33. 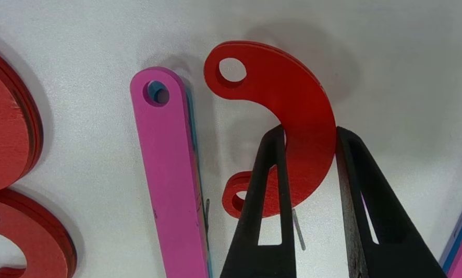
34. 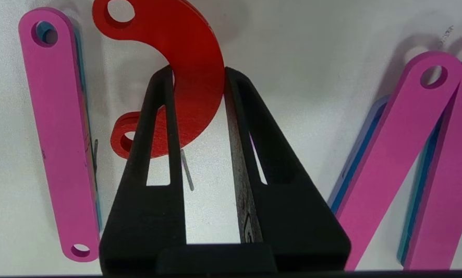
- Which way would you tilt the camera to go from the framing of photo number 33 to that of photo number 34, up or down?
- down
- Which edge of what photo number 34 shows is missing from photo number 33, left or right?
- right
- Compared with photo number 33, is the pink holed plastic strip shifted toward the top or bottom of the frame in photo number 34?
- top
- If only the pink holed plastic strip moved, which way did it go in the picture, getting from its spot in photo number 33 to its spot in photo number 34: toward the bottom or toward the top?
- toward the top
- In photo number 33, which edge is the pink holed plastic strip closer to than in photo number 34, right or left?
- right
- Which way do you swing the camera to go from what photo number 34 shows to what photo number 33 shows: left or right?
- left
